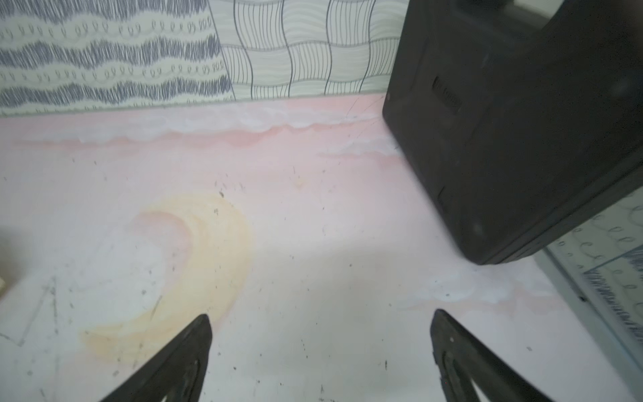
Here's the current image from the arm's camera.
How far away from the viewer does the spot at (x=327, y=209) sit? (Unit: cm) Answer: 24.7
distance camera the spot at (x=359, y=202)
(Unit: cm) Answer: 25.3
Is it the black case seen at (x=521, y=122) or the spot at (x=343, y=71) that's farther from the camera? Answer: spot at (x=343, y=71)
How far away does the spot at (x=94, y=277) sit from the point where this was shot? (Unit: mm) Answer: 203
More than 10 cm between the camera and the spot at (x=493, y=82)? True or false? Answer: True
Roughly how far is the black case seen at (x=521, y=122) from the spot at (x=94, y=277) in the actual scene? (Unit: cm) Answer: 35.1
